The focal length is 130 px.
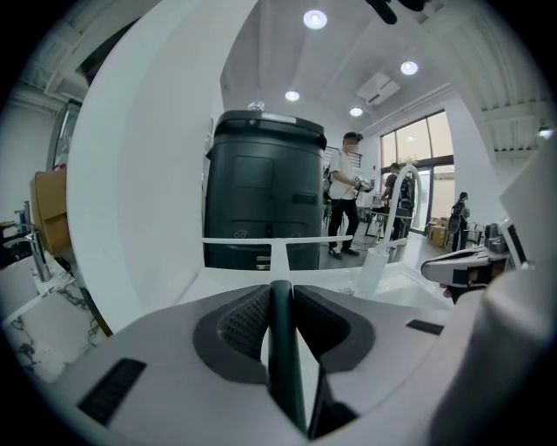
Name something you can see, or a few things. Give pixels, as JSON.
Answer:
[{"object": "squeegee", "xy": [280, 348]}]

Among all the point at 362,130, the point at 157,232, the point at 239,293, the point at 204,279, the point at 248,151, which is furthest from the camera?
the point at 362,130

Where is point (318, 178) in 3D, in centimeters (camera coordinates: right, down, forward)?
(17.1, -19.4, 56.0)

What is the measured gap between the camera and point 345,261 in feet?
5.191

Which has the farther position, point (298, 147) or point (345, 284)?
point (298, 147)

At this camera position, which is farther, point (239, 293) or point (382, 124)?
point (382, 124)

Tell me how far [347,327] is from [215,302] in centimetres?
7.6

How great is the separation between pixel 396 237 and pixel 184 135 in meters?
3.175

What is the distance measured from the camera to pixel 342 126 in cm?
470.8

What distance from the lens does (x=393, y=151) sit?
4.195 m

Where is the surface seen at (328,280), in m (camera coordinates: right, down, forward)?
(0.133, 0.163, 0.330)

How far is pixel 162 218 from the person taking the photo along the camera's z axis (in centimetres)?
17.8

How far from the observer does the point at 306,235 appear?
1.889ft

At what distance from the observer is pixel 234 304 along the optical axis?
2.72 inches

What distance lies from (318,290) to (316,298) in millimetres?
13

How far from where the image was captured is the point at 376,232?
297.7cm

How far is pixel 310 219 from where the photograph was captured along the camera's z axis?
1.869 feet

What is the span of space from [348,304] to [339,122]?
6787 millimetres
